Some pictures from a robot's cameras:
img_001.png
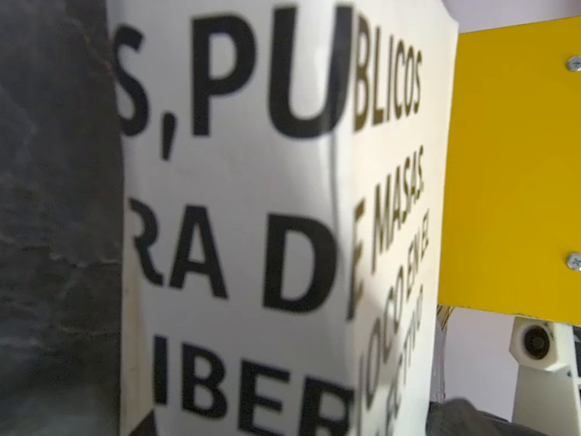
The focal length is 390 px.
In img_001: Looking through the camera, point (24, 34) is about 9.3 cm away.
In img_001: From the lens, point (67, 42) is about 10.1 cm away.
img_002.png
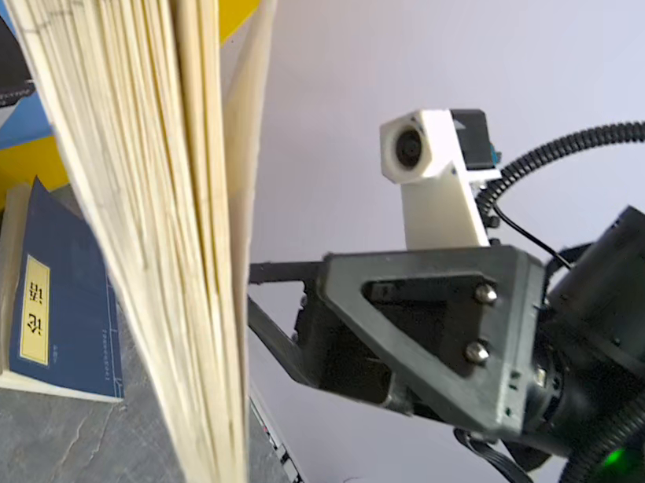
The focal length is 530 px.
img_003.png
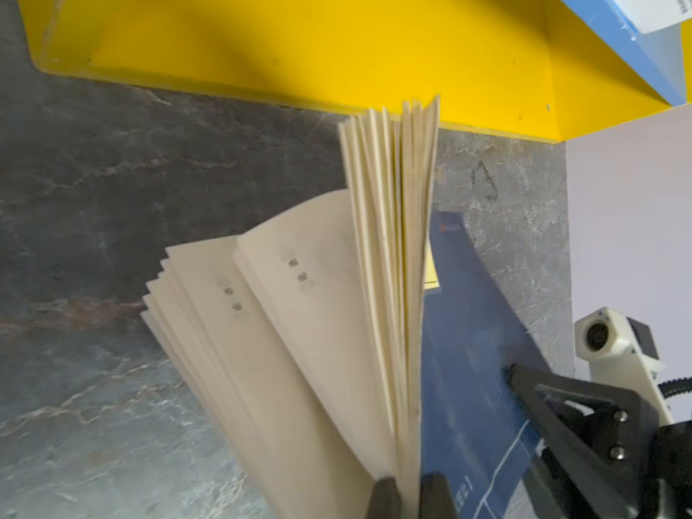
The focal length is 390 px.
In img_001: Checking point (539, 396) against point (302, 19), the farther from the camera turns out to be point (539, 396).
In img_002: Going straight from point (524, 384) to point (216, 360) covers 16.2 cm.
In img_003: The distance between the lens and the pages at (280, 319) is 12.8 cm.
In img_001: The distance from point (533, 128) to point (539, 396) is 17.2 cm.
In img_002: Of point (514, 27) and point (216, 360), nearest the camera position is point (216, 360).
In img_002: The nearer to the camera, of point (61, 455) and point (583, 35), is point (61, 455).
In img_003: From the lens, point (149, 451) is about 16.3 cm away.
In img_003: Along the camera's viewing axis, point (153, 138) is 17.6 cm out.
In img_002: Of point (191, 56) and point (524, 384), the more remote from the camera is point (524, 384).
